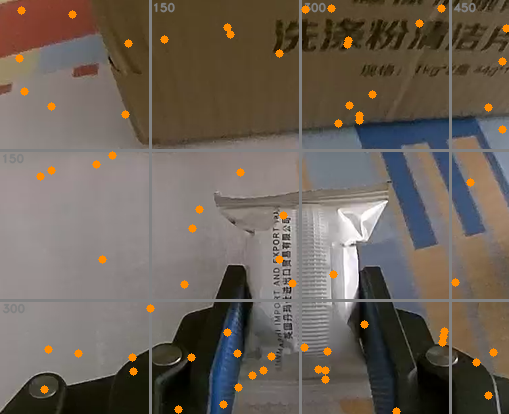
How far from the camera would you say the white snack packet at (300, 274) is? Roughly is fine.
0.10 m
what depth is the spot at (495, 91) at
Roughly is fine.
0.15 m
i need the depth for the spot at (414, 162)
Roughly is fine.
0.16 m
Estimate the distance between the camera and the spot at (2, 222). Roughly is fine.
0.15 m
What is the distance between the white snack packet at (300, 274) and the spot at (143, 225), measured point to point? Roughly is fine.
0.07 m
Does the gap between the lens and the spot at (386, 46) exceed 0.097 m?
yes
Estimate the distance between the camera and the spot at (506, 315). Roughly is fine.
0.13 m
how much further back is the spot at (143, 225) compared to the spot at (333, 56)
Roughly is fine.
0.03 m
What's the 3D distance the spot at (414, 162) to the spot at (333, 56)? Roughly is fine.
0.06 m
